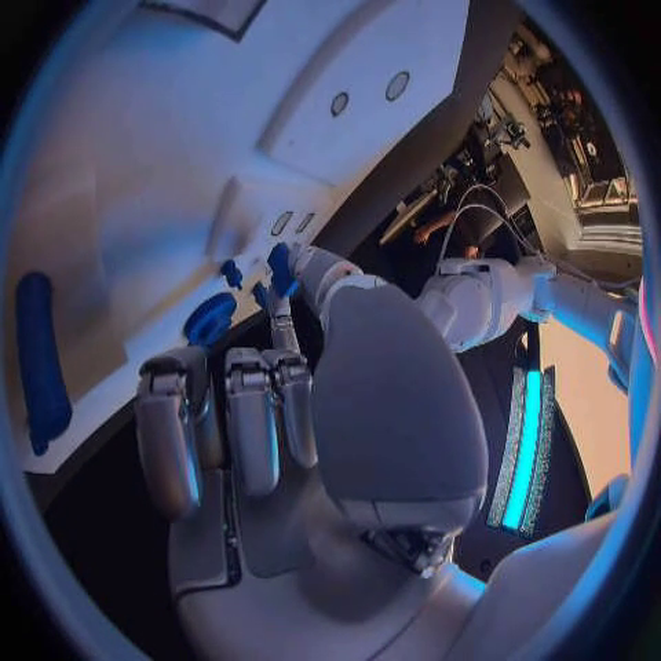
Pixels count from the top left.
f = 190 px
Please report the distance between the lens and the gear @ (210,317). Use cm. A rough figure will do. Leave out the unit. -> 16
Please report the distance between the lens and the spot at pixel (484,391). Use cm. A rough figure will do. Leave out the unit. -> 143
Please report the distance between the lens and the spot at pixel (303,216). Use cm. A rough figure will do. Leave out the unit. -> 16
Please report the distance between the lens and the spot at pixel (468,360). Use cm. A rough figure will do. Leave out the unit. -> 185
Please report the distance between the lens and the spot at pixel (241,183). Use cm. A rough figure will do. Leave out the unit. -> 8
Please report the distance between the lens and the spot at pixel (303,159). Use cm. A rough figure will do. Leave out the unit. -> 10
